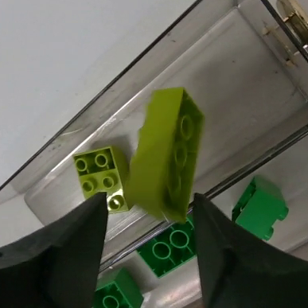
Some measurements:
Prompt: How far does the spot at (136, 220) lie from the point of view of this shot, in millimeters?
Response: ~240 mm

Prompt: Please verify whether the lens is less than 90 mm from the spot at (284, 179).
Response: no

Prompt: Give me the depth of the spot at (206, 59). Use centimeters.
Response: ~20.5 cm

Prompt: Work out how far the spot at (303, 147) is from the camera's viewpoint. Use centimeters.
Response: ~20.0 cm

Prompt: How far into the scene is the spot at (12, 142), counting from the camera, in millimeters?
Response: ~257 mm

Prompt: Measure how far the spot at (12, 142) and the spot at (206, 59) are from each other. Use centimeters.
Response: ~16.7 cm

